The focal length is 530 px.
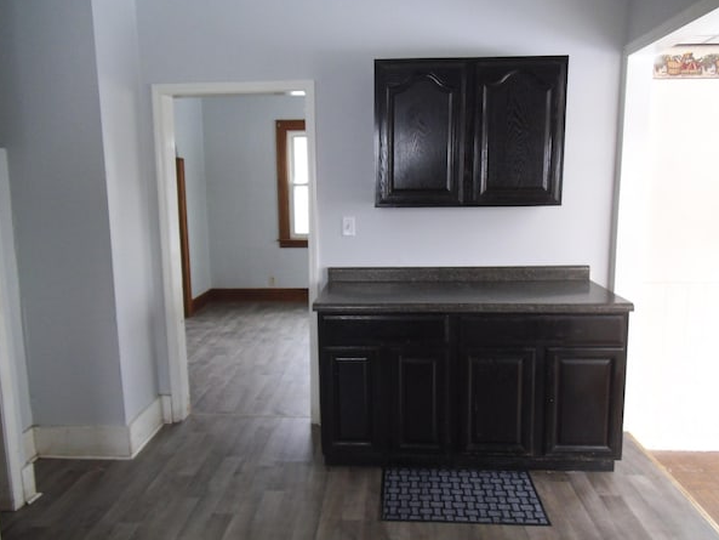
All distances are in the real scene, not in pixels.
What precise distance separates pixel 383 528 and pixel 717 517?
193 cm

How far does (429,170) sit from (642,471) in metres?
1.87

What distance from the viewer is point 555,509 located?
2368mm

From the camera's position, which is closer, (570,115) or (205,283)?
(570,115)

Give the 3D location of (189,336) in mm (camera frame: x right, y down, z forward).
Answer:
(-1681, 661, 5212)

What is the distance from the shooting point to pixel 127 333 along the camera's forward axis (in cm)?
288

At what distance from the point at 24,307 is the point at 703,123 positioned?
3984 mm

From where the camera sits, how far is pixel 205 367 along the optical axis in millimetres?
4328

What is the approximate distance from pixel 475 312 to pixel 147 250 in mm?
1939

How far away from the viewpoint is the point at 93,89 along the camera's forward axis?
261 centimetres

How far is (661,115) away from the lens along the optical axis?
10.3 feet

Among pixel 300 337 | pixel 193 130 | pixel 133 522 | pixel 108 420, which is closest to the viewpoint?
pixel 133 522

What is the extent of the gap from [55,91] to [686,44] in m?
3.48

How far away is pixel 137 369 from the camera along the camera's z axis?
2.99 meters

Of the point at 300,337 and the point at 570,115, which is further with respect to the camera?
the point at 300,337

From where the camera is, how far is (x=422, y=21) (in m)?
2.88

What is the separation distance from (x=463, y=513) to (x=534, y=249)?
4.90 ft

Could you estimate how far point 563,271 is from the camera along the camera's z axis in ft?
9.91

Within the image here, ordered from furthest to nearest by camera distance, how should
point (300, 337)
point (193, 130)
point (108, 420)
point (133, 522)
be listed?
point (193, 130), point (300, 337), point (108, 420), point (133, 522)

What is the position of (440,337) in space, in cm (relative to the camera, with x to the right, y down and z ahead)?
(40, 33, 257)

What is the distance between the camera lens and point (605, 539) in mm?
2162

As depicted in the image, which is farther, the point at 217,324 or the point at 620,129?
the point at 217,324

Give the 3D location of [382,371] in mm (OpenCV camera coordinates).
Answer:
(115, 507, 2615)
